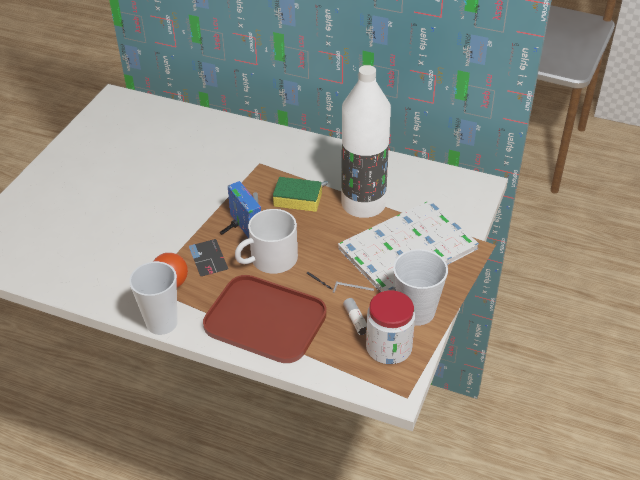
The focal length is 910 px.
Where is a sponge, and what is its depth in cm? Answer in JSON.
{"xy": [297, 194], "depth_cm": 176.9}
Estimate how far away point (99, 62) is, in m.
3.72
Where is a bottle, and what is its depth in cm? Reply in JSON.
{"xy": [365, 146], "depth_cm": 164.3}
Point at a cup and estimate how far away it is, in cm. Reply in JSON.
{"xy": [159, 304], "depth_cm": 149.7}
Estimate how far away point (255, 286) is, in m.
1.64
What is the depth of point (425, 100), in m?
1.90
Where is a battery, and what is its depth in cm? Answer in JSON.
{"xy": [355, 316], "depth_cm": 155.9}
